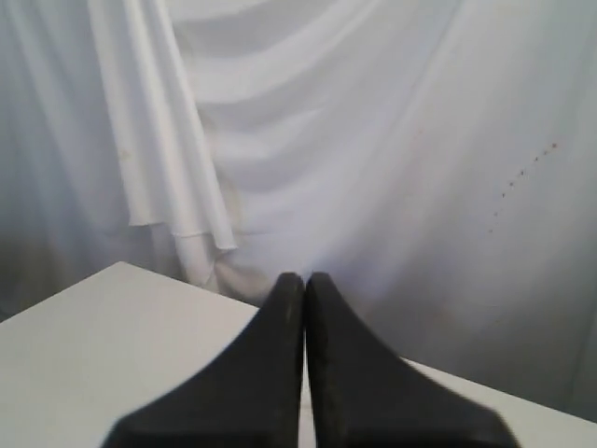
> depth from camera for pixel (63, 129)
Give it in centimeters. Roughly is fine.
128
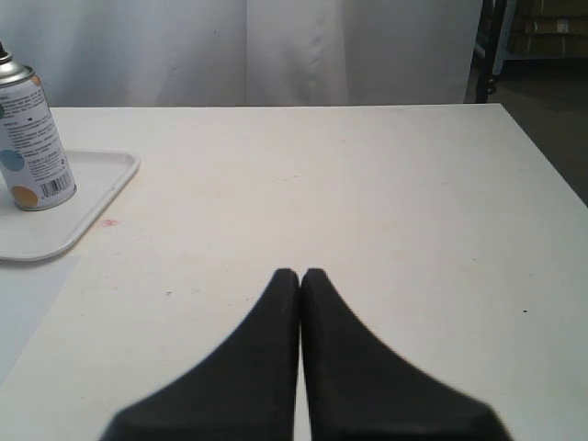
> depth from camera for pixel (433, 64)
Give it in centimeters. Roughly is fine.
87
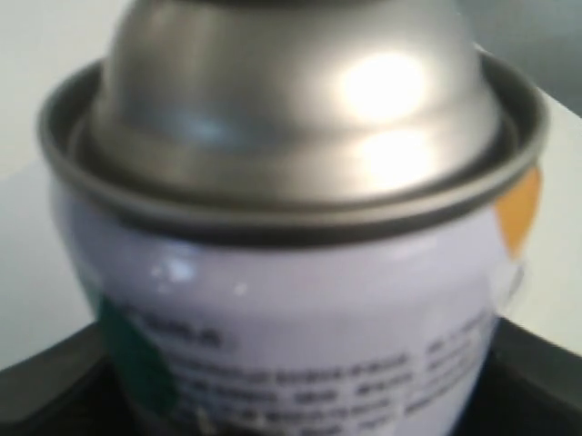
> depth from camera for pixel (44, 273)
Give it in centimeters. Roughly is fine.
26
